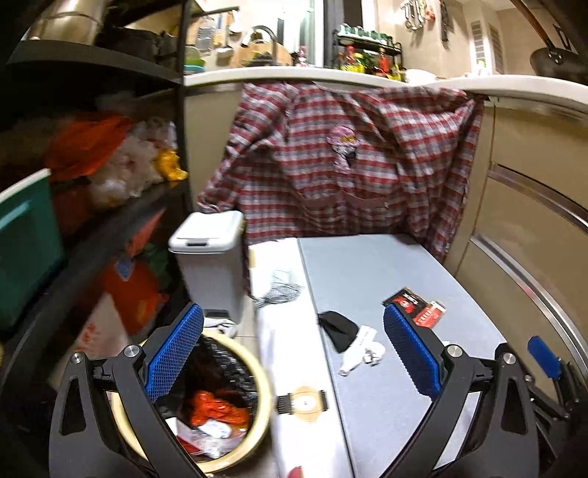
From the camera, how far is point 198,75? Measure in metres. It's about 0.553 m away.
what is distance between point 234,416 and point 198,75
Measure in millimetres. They're about 979 mm apart.
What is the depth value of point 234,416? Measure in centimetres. 39.4 cm or so.
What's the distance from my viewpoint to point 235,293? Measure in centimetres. The depth is 70.0 cm.
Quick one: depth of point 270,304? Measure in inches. I'd estimate 16.8 in.
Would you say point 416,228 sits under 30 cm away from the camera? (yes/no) no
